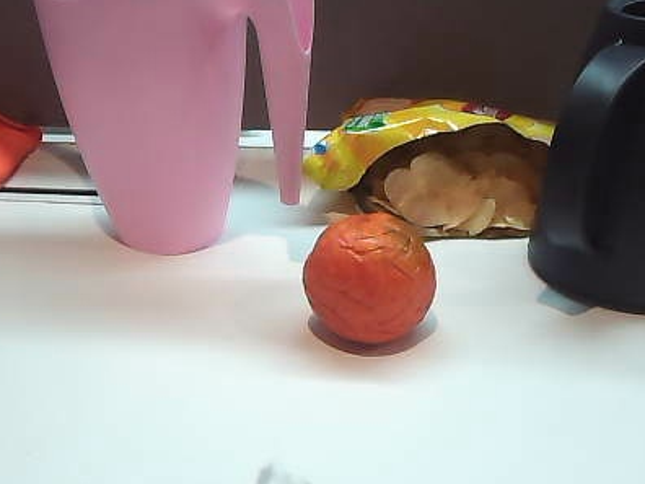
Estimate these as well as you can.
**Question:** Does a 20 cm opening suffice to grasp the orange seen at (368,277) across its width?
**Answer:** yes

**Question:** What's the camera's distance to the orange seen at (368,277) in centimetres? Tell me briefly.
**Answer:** The camera is separated from the orange seen at (368,277) by 38.8 cm.

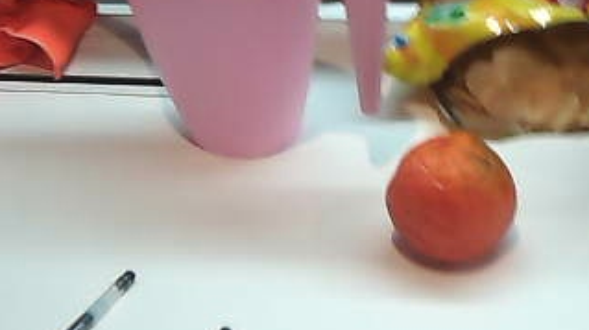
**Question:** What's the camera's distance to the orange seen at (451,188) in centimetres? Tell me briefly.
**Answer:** The camera is separated from the orange seen at (451,188) by 45.0 cm.

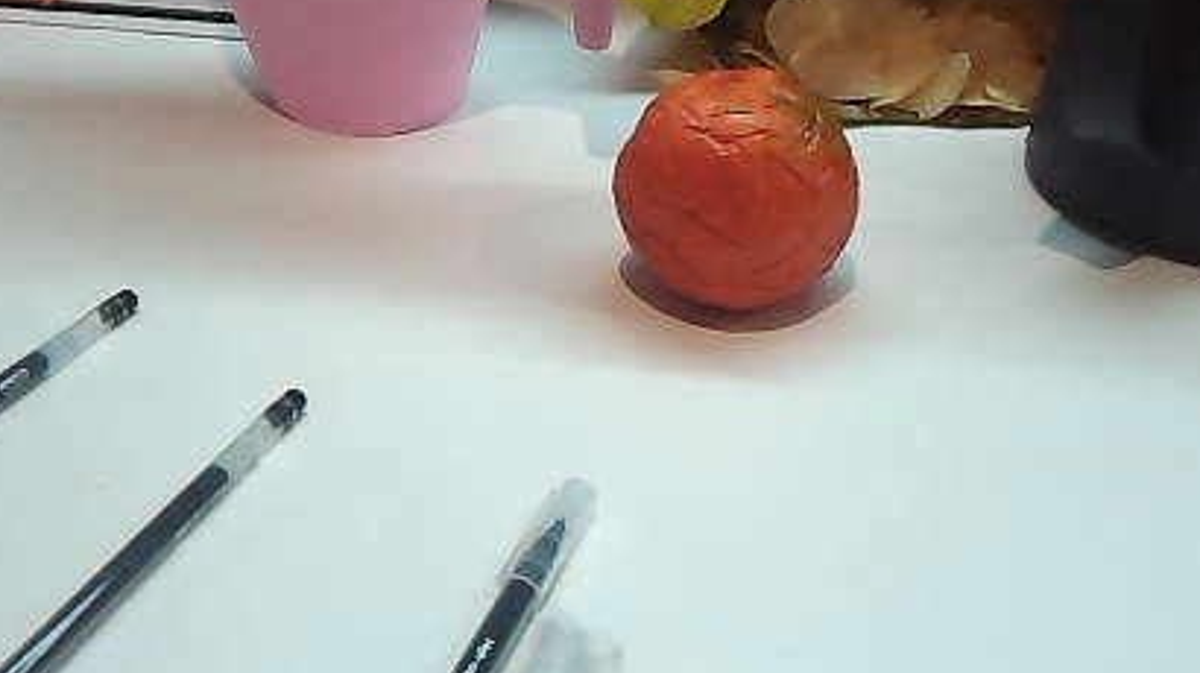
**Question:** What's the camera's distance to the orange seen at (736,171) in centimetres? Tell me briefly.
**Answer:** The camera is separated from the orange seen at (736,171) by 37.7 cm.

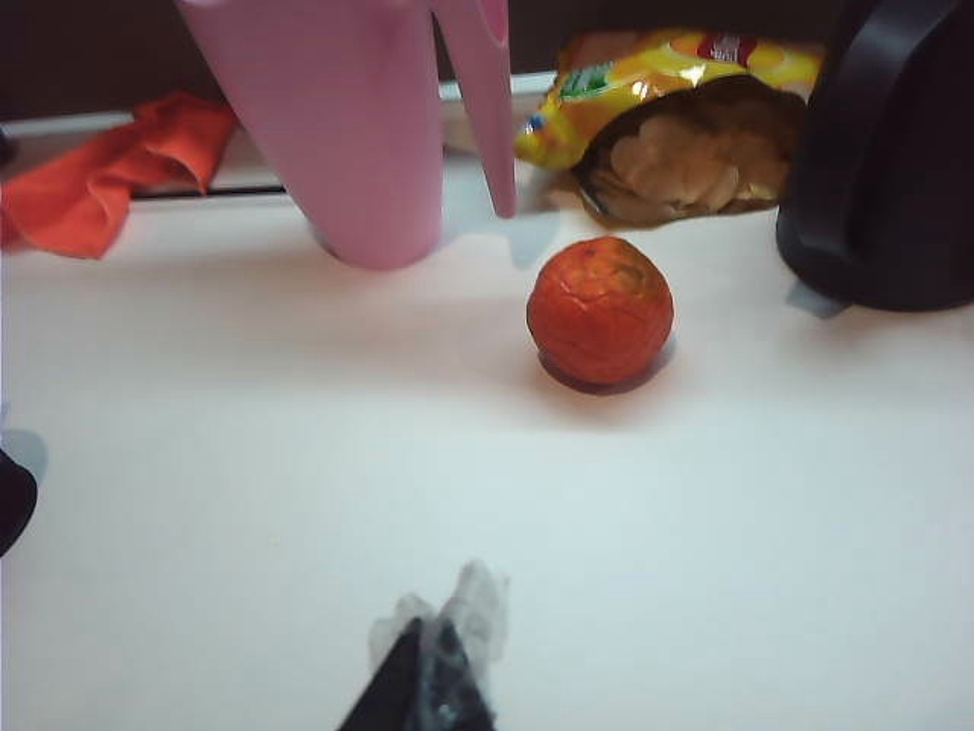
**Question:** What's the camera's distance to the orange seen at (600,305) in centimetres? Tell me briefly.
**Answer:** The camera is separated from the orange seen at (600,305) by 32.7 cm.

